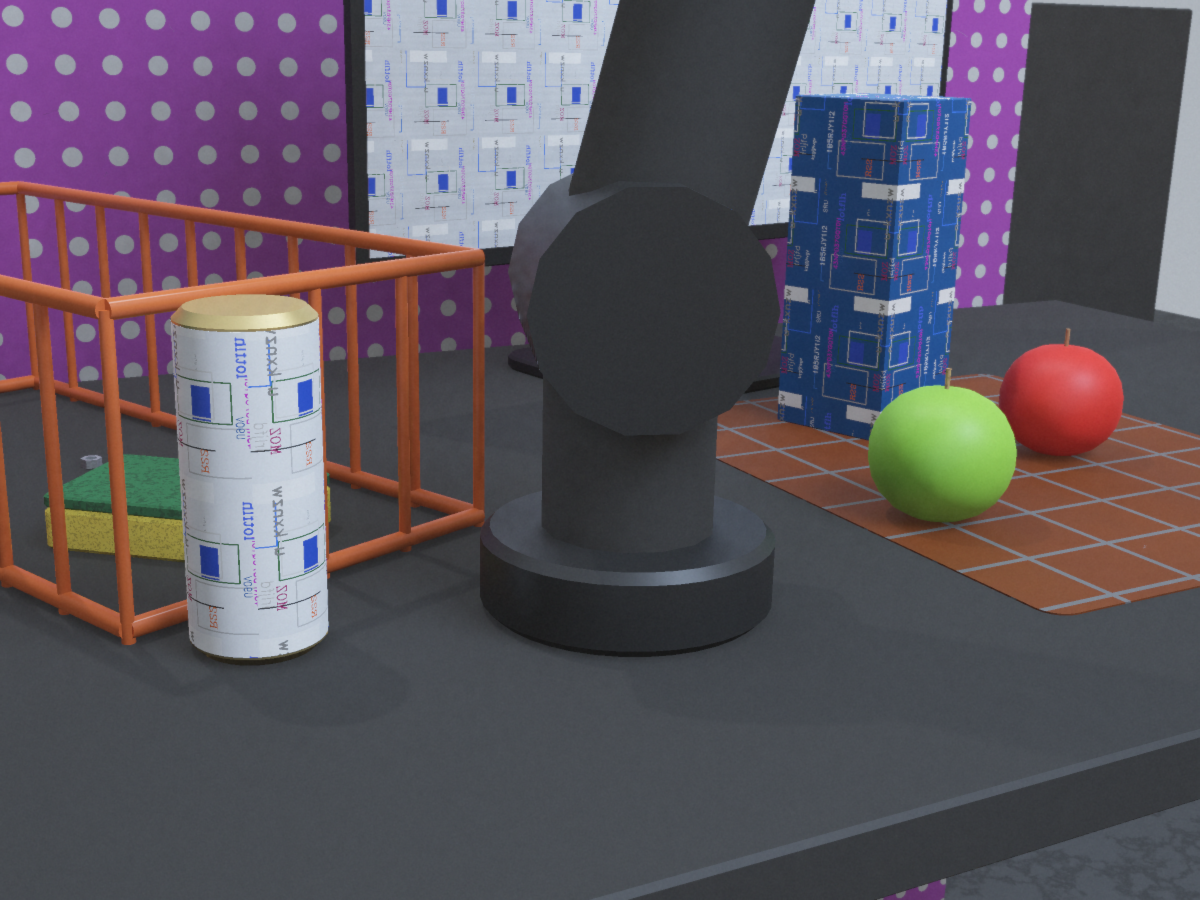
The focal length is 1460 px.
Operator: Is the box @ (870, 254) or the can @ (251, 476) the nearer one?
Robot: can
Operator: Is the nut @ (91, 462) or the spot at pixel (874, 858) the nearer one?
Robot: spot at pixel (874, 858)
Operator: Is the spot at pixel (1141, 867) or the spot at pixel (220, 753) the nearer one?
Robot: spot at pixel (220, 753)
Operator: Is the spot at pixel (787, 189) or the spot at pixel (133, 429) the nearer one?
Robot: spot at pixel (133, 429)
